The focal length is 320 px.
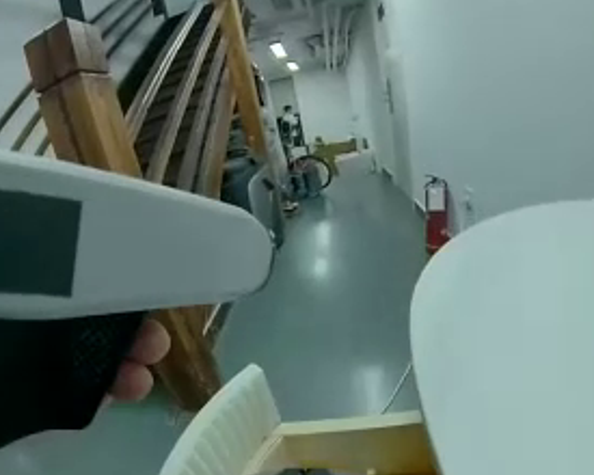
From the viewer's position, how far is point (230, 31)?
2378 mm

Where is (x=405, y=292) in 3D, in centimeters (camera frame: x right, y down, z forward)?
(54.1, 26.3, 156.6)

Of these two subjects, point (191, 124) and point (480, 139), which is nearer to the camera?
point (480, 139)

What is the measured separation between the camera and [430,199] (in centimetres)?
175.7

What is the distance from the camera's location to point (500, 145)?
3.665ft

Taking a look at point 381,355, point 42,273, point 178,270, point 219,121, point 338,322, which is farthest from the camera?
point 219,121

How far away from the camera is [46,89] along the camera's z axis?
0.716m

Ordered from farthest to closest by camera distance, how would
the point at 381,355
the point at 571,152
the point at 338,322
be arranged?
the point at 338,322 > the point at 381,355 > the point at 571,152

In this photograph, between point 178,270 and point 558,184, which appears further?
point 558,184

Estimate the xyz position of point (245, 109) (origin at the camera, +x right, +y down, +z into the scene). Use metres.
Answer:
(-0.411, -1.036, 2.625)

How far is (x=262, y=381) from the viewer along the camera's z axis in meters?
0.263

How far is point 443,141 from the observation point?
1788mm

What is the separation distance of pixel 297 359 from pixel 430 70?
174.8 cm

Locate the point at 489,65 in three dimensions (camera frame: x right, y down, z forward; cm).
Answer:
(69.4, -66.7, 109.0)

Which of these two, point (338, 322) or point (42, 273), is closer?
point (42, 273)

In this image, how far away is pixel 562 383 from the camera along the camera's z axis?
0.374 feet

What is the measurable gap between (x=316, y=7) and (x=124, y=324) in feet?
14.820

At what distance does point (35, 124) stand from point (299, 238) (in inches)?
83.81

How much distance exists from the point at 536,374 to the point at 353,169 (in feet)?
13.558

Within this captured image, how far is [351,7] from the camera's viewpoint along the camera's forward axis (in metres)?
3.567

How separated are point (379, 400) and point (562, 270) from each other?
957mm

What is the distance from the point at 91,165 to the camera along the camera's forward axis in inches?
31.04

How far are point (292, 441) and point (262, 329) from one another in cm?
132.3
